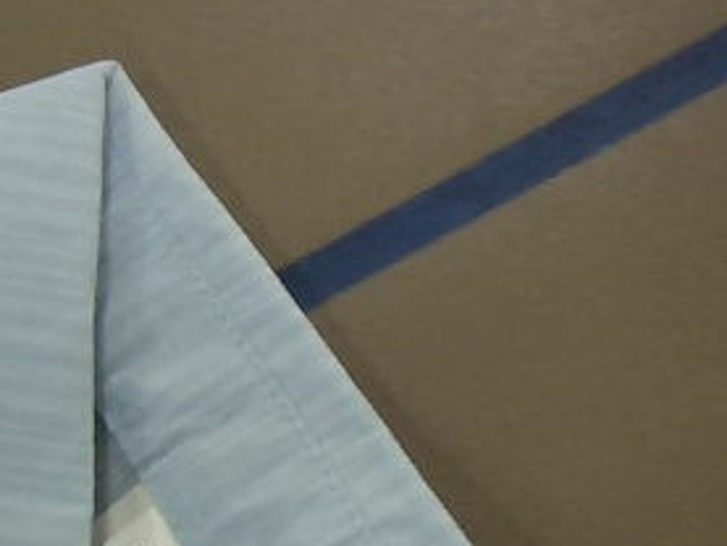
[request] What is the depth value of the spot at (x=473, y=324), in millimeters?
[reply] 211 mm.
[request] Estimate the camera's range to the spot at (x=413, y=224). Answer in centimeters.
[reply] 22.1 cm.
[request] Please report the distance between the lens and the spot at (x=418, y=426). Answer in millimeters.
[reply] 206 mm.
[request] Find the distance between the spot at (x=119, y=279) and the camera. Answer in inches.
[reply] 8.4 in.
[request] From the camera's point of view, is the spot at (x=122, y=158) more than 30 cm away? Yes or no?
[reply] No.
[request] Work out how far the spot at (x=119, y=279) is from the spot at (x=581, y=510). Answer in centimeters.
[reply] 8.9 cm.
